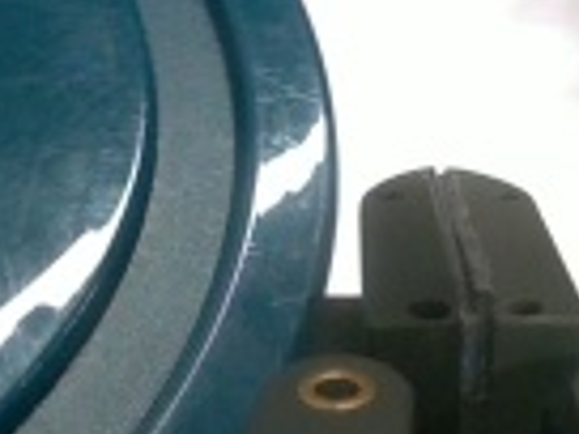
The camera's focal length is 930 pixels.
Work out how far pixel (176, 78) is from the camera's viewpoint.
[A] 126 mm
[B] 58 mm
A
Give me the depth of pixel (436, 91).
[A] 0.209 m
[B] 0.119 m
A
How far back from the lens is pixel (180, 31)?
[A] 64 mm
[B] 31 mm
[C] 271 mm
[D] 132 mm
D
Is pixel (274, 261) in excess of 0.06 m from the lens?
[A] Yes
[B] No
A
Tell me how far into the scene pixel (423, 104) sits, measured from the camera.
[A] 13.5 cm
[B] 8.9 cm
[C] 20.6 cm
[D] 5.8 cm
C
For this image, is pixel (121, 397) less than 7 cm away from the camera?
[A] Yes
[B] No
B
